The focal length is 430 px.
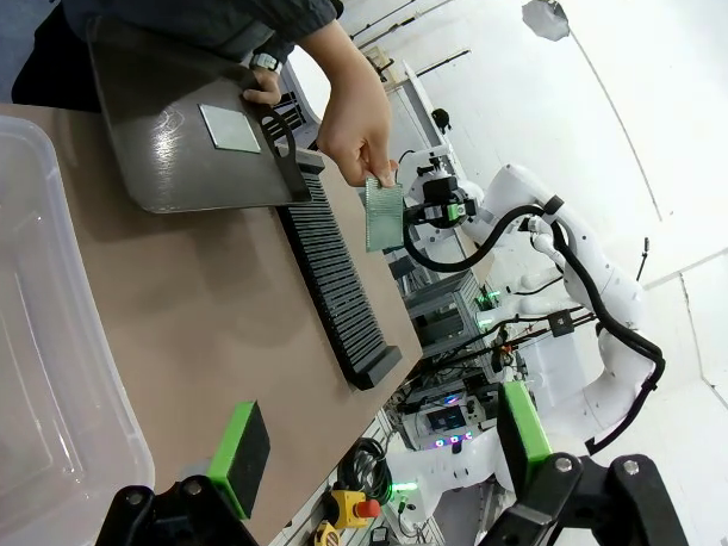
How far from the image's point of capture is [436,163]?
2.557 ft

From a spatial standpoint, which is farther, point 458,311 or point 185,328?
point 458,311

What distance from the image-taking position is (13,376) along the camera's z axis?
28.2 centimetres

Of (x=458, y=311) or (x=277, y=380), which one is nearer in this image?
(x=277, y=380)

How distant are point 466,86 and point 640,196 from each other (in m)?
1.870

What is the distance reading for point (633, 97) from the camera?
311.2 centimetres

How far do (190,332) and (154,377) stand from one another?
0.085 m

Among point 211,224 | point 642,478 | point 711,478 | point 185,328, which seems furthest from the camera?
point 711,478

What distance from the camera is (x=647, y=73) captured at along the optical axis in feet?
9.864

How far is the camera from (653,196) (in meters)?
3.236

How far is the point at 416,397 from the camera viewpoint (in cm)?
289.5

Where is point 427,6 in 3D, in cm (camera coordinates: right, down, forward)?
(59.2, -252.8, 353.5)

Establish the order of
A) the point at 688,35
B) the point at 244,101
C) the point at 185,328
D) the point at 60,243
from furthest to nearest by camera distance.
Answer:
the point at 688,35 → the point at 244,101 → the point at 185,328 → the point at 60,243

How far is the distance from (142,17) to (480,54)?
3.698m

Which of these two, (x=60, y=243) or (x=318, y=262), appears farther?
(x=318, y=262)

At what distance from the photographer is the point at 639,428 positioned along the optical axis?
3280 millimetres

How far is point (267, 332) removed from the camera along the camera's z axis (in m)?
0.635

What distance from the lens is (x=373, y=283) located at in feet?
3.404

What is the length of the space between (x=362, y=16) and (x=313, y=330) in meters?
3.995

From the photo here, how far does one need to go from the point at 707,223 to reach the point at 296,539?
4201 mm

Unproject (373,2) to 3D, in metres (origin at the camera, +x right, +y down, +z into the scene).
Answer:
(0.088, -2.657, 3.683)

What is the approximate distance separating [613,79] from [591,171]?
892 mm

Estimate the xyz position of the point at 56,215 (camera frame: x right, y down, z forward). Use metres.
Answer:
(-0.247, -0.047, 0.284)
